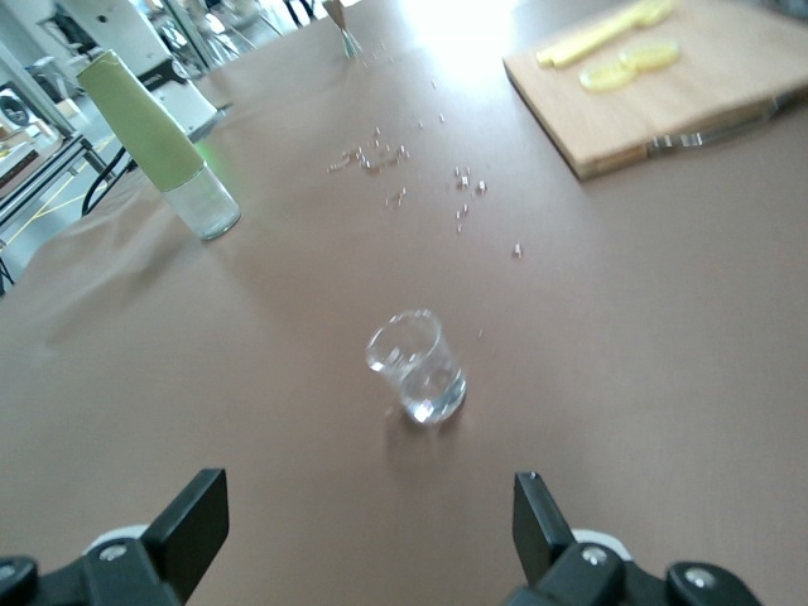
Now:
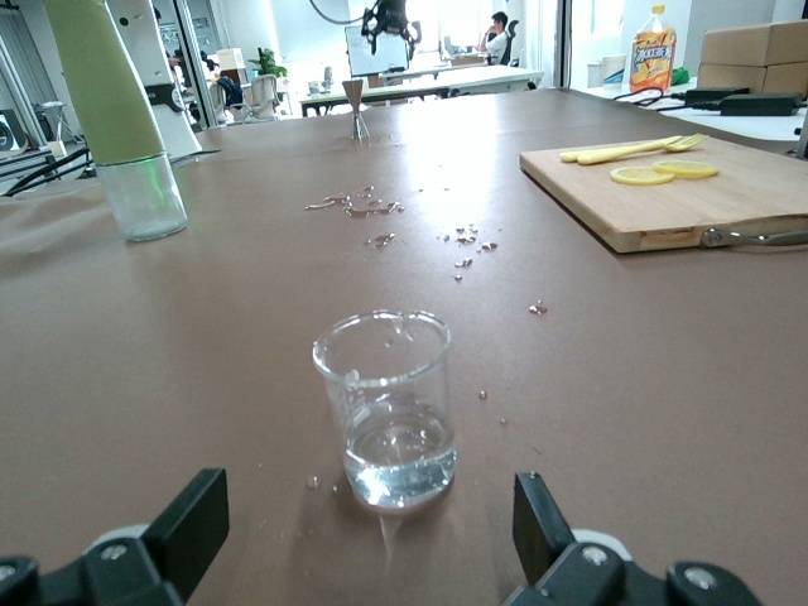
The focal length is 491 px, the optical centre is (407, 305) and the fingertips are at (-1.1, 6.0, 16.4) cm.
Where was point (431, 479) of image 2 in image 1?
[453, 399]
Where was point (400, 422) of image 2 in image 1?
[429, 369]
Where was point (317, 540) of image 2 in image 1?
[396, 447]
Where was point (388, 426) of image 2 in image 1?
[422, 373]
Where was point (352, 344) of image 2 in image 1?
[389, 337]
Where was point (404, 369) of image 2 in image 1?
[422, 346]
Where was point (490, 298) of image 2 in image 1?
[482, 248]
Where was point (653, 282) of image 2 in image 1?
[607, 206]
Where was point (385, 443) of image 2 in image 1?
[424, 384]
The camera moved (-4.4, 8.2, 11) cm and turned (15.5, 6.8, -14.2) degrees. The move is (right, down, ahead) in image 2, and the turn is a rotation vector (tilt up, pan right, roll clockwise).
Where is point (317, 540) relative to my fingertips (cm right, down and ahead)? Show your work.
In image 1: (396, 447)
Lens distortion: small
Without the rotation = (396, 447) rotated by (-15.5, -6.8, 14.2) degrees = (275, 593)
Shift in y = 593 - 540 = 53 px
Pixels from centre = 593 - 305 = 288 px
Depth = (focal length × move down - pixels from centre × move ahead) / shift = (491 × 8.2 - 288 × 11) / 53 = (4026.2 - 3168) / 53 = 858.2 / 53 = 16.2 cm
Right of the camera = (x - centre x) × depth / focal length = (317 - 407) × 16.2 / 491 = -3.0 cm
Down from the camera = (y - centre y) × depth / focal length = (540 - 305) × 16.2 / 491 = 7.8 cm
Offset = (right, down, depth) - fingertips = (-3.0, 7.8, 16.2) - (-1.1, 6.0, 16.4) = (-1.9, 1.8, -0.2) cm
Between the fingers? no
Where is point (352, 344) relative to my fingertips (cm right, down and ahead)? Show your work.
In image 1: (389, 337)
Lens distortion: small
Without the rotation = (389, 337) rotated by (-15.5, -6.8, 14.2) degrees = (303, 463)
Shift in y = 463 - 344 = 119 px
Pixels from centre = 463 - 305 = 158 px
Depth = (focal length × move down - pixels from centre × move ahead) / shift = (491 × 8.2 - 158 × 11) / 119 = (4026.2 - 1738) / 119 = 2288.2 / 119 = 19.2 cm
Right of the camera = (x - centre x) × depth / focal length = (352 - 407) × 19.2 / 491 = -2.2 cm
Down from the camera = (y - centre y) × depth / focal length = (344 - 305) × 19.2 / 491 = 1.5 cm
Offset = (right, down, depth) - fingertips = (-2.2, 1.5, 19.2) - (-1.1, 6.0, 16.4) = (-1.1, -4.5, 2.8) cm
Between the fingers? no
